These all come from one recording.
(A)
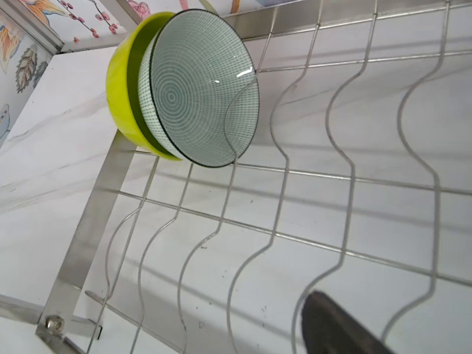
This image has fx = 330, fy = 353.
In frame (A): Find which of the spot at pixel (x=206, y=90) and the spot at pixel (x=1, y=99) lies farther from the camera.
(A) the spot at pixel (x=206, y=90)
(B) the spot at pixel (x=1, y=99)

B

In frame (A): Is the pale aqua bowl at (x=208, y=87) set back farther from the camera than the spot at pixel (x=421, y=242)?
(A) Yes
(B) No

A

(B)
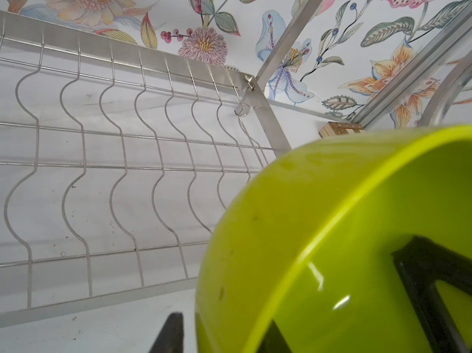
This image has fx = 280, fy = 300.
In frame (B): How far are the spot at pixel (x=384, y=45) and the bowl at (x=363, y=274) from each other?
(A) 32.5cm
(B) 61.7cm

B

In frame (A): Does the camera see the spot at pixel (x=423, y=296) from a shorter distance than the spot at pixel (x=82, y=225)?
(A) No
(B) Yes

B

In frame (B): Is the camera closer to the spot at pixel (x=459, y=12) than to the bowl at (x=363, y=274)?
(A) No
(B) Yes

A

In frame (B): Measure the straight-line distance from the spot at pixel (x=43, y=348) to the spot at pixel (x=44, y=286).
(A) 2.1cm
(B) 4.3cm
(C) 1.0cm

B

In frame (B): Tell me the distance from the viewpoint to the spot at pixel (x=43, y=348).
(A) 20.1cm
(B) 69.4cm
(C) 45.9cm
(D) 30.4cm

A

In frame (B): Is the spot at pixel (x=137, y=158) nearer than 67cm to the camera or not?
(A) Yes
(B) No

A

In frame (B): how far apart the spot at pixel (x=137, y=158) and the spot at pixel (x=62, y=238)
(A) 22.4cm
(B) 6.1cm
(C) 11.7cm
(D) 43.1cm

C

